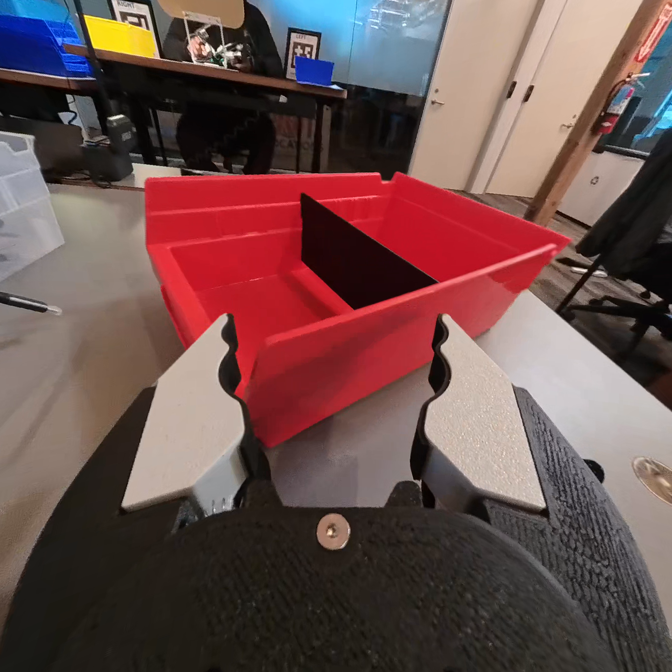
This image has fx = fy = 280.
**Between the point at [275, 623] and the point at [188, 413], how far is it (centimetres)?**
Roughly 5.3 centimetres.

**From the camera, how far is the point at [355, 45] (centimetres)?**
That's 290.3 centimetres.

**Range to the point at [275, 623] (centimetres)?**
Estimated at 4.0 centimetres.

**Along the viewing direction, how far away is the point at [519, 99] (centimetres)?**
Close to 336.2 centimetres.

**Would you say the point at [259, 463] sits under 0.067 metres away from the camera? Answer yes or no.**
no

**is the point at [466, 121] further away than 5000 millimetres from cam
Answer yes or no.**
no

